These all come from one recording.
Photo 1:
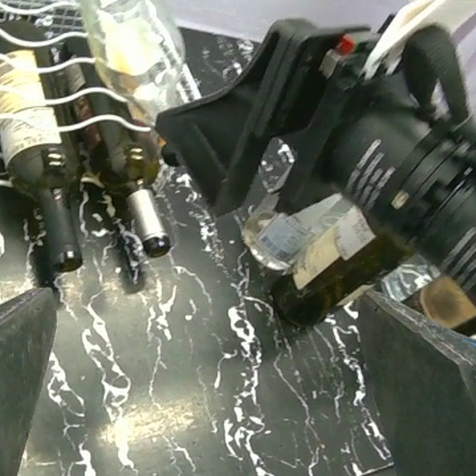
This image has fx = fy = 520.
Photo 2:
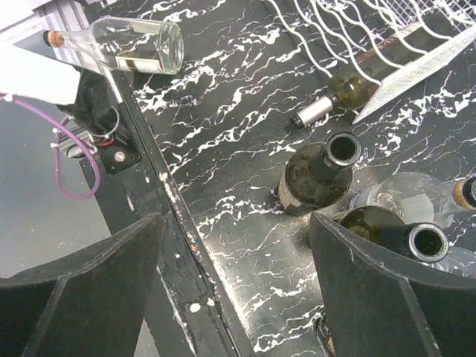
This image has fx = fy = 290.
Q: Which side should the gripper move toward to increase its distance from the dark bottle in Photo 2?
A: left
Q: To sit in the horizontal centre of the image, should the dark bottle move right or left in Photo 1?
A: right
